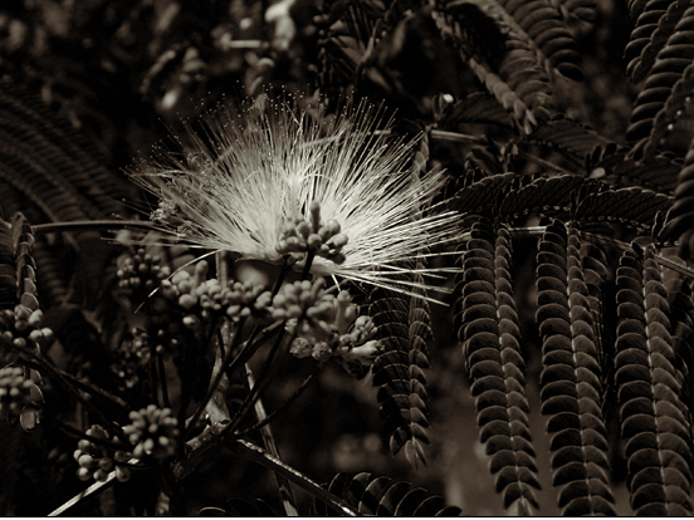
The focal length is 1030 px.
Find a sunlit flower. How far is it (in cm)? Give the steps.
Location: (304, 192)
Edges: (143, 165), (460, 222)
Span in pixels = sqrt((460 - 143)**2 + (222 - 165)**2) = 322 px
True span ~ 5.3 cm
Distance = focal length * true span / span in pixels = 1030 * 5.3 / 322 = 17.0 cm
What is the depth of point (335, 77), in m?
0.19
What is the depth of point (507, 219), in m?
0.16
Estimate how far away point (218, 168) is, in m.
0.17
